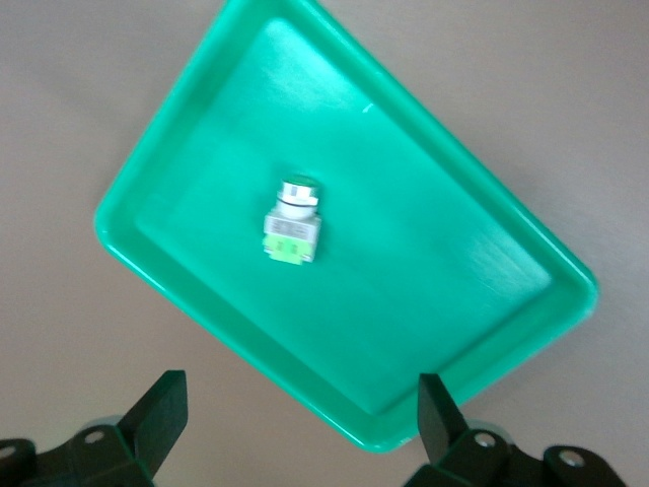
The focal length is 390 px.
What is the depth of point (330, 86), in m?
0.281
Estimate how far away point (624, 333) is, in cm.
32.2
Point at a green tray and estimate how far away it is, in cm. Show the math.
Position in the image: (433, 276)
Opposite edges: (173, 88), (481, 390)
Size in pixels = sqrt((481 - 173)^2 + (390 - 88)^2) = 431 px
Physical size ≈ 33.7 cm
Distance = focal length * physical size / size in pixels = 390 * 33.7 / 431 = 30.5 cm
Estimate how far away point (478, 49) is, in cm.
26.0
